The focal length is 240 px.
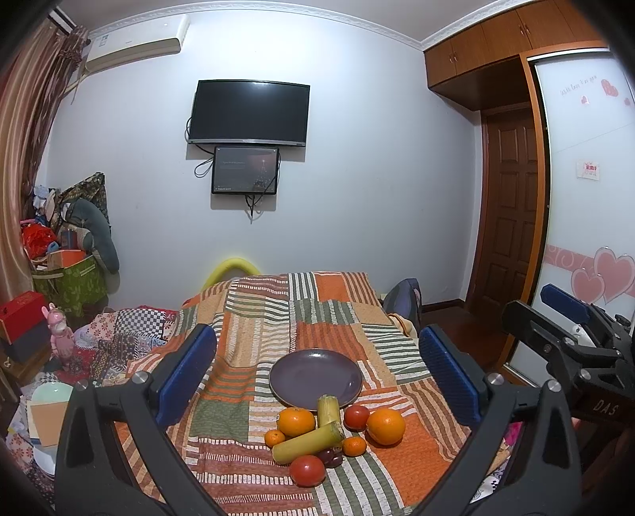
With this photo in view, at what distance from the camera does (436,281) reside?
203.5 centimetres

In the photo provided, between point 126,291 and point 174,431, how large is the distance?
4.892 feet

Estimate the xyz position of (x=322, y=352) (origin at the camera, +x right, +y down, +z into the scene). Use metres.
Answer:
(0.008, 0.226, 0.541)

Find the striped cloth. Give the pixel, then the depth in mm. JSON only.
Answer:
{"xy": [254, 316], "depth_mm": 671}

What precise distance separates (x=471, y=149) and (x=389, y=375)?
229.7cm

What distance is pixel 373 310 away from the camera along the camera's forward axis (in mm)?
813

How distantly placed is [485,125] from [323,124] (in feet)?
5.35

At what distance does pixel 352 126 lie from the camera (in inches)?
58.96

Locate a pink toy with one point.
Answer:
(62, 337)

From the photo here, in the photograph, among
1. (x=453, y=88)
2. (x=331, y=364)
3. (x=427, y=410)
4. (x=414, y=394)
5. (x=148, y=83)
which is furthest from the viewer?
(x=453, y=88)

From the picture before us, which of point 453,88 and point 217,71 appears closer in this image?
point 217,71

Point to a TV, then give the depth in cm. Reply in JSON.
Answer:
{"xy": [250, 112], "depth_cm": 123.3}

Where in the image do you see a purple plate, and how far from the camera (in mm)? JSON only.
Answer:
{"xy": [315, 378], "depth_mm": 471}

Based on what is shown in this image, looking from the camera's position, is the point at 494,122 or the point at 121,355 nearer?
the point at 121,355

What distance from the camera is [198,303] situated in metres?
0.72

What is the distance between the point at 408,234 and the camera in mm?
1813

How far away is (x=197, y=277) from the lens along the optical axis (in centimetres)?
143.2

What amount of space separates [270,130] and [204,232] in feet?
2.42

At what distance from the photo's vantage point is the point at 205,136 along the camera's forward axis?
1.19 m

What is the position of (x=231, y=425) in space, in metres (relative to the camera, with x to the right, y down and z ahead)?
(-0.149, 0.292, 0.326)

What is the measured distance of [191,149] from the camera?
124.3 centimetres

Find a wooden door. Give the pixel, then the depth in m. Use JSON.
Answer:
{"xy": [511, 222], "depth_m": 1.565}
